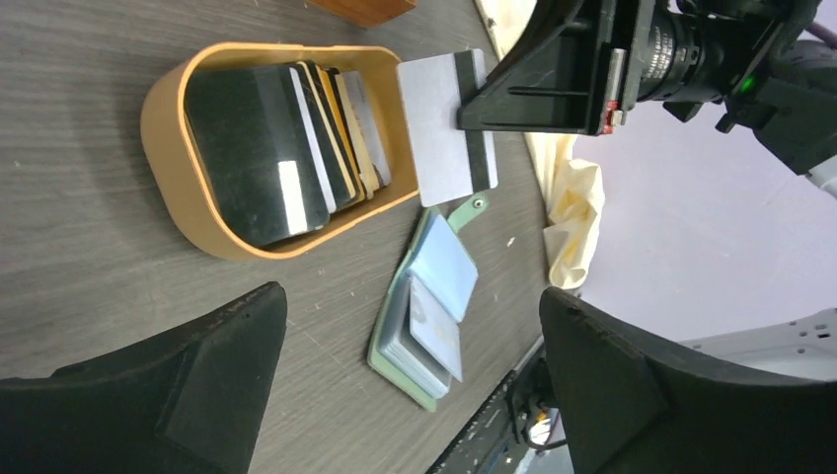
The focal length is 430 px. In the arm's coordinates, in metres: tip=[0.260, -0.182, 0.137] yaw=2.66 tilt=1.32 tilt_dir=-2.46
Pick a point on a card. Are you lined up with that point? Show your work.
Card: pixel (251, 128)
Where the gripper would land if it went straight down: (210, 304)
Error right in the image ≈ -0.011 m (measured in the arm's xy plane; from this camera angle, the point appears right of the landing spot)
Error up in the image ≈ 0.082 m
Image right, in the arm's axes = (cos(yaw), sin(yaw)) = (cos(2.66), sin(2.66)) = (-0.886, 0.463)
Image up, in the arm's axes = (-sin(yaw), cos(yaw)) = (-0.463, -0.886)
Move = error right × image right + error up × image up = -0.011 × (-0.886, 0.463) + 0.082 × (-0.463, -0.886) = (-0.028, -0.078) m
Goal = tip + move = (0.260, -0.182) + (-0.028, -0.078) = (0.232, -0.260) m
Length of the move = √((-0.028)² + (-0.078)²) = 0.083 m
Lined up (within 0.02 m)? 0.083 ≥ 0.02, so no
